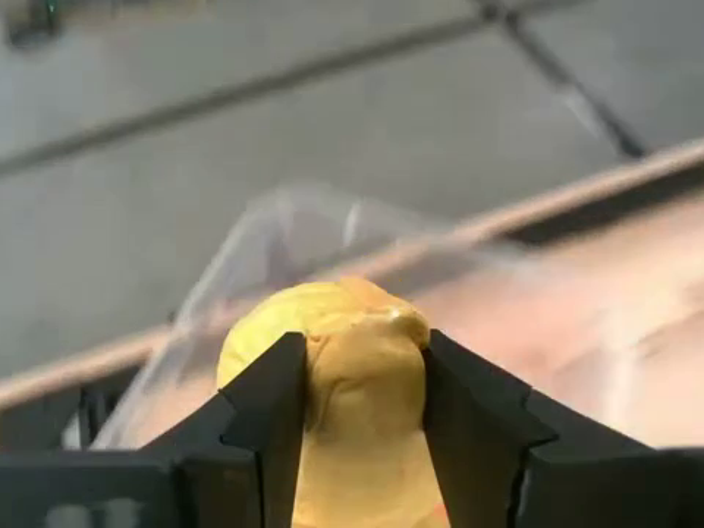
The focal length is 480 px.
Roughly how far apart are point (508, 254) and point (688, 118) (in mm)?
1728

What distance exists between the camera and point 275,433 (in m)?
0.066

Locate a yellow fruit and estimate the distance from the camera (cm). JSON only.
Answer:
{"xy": [339, 365], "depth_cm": 9.1}

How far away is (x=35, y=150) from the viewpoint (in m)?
1.794

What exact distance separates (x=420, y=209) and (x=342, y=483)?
1460 mm

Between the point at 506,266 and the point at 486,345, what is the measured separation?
74 millimetres

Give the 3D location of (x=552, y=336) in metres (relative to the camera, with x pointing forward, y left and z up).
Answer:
(0.366, -0.150, -0.055)

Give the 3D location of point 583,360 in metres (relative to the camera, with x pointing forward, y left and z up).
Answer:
(0.356, -0.168, -0.070)

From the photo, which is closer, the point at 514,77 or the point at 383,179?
the point at 383,179

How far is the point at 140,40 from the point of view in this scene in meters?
2.146

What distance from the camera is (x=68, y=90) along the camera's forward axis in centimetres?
197.6

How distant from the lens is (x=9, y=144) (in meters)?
1.811

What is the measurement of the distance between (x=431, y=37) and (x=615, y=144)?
2.822 feet

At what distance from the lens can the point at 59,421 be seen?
31.2cm

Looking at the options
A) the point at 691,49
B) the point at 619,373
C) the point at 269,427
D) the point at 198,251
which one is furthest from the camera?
the point at 691,49

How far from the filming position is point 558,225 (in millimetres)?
404

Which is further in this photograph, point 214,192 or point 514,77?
point 514,77

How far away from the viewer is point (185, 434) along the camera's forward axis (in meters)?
0.059
